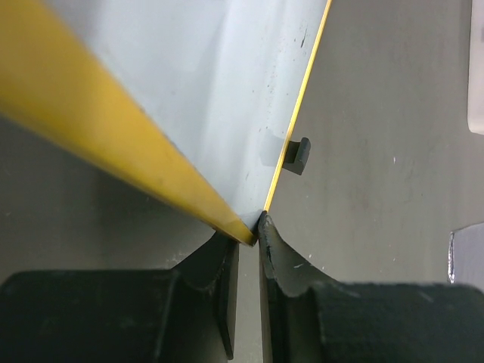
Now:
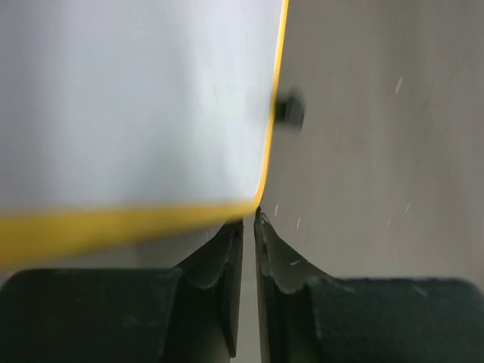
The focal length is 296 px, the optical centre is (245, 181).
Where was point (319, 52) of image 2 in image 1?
[346, 138]
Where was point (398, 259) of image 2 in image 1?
hidden
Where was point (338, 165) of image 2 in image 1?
[350, 224]
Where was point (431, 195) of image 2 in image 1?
[406, 251]
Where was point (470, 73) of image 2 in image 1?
[435, 157]
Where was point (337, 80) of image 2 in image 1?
[355, 159]
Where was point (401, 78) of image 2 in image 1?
[393, 159]
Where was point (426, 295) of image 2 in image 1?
on the gripper
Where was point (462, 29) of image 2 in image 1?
[431, 125]
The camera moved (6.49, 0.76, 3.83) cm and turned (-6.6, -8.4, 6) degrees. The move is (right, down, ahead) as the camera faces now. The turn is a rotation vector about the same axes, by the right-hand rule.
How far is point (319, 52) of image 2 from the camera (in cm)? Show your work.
Match in image 1: (346, 138)
Lens distortion: small
With the camera's turn undone = (346, 138) rotated by (6.6, 8.4, -6) degrees = (393, 85)
Shift in x = 393 − 319 = 74 px
Pixels from centre = 393 − 245 = 148 px
Depth = (focal length × move right − pixels from centre × move ahead) / shift = (296 × 6.49 − 148 × 3.83) / 74 = (1921.04 − 566.84) / 74 = 1354.2 / 74 = 18.3 cm
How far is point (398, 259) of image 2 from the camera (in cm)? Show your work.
Match in image 1: hidden, so can't triangulate
Estimated depth ≈ 25.4 cm
